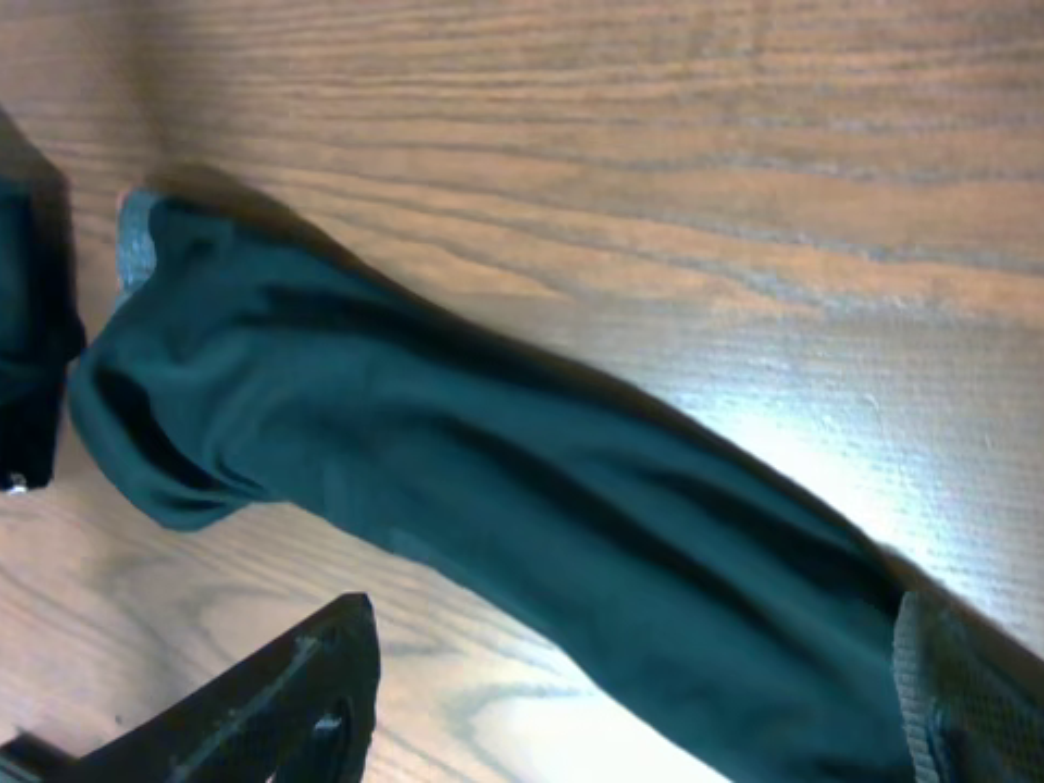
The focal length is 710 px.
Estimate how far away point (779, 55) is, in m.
0.24
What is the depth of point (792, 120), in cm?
24.6
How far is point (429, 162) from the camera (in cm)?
31.1
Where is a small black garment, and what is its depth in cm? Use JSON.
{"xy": [11, 327], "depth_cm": 41.3}
